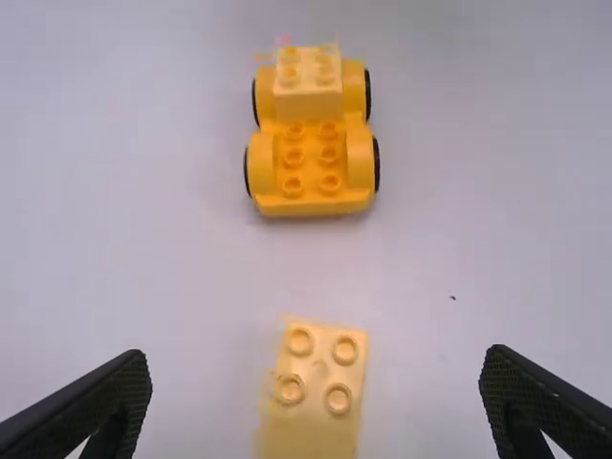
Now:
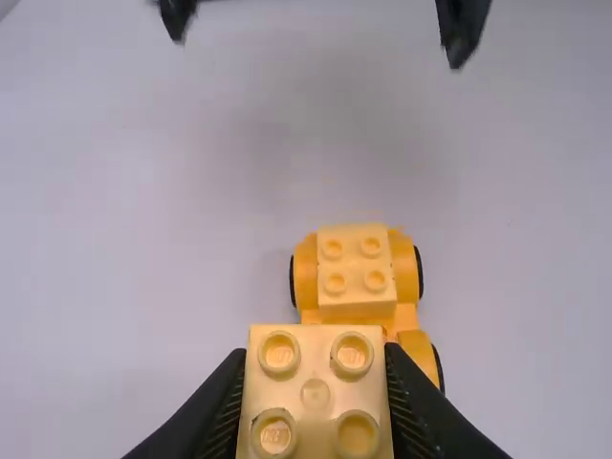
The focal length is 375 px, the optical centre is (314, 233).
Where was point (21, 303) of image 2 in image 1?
[0, 132]
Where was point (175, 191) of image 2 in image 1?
[150, 45]
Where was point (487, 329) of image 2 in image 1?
[429, 146]
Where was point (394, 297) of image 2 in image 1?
[340, 91]
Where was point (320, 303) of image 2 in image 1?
[276, 94]
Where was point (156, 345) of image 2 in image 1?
[129, 161]
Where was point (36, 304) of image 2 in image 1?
[15, 133]
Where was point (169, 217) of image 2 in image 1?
[144, 65]
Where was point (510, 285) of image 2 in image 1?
[453, 114]
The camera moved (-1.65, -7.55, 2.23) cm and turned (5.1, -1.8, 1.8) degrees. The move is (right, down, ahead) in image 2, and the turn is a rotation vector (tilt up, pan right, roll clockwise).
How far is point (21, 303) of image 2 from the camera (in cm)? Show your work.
In image 1: (0, 132)
Lens distortion: small
Without the rotation = (0, 132) rotated by (-5.1, 1.8, -1.8) degrees = (23, 178)
Parallax in y = 178 - 303 = -125 px
Pixels from centre = 178 - 233 = -55 px
Depth = (focal length * move down - pixels from centre * move ahead) / parallax = (375 * (-7.55) - (-55) * 2.23) / (-125) = (-2831.25 - (-122.65)) / (-125) = -2708.6 / (-125) = 21.7 cm
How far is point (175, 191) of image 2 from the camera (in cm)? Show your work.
In image 1: (150, 45)
Lens distortion: small
Without the rotation = (150, 45) rotated by (-5.1, 1.8, -1.8) degrees = (165, 92)
Parallax in y = 92 - 191 = -99 px
Pixels from centre = 92 - 233 = -141 px
Depth = (focal length * move down - pixels from centre * move ahead) / parallax = (375 * (-7.55) - (-141) * 2.23) / (-99) = (-2831.25 - (-314.43)) / (-99) = -2516.82 / (-99) = 25.4 cm
